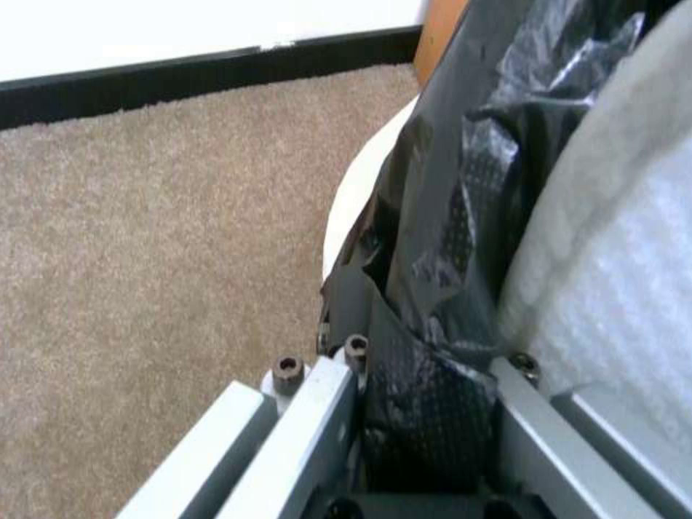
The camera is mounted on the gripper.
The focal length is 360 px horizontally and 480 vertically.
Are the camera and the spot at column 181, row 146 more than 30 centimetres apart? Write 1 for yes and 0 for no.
1
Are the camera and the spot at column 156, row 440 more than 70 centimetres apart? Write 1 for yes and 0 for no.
0
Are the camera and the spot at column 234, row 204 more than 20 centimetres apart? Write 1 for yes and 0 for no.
1
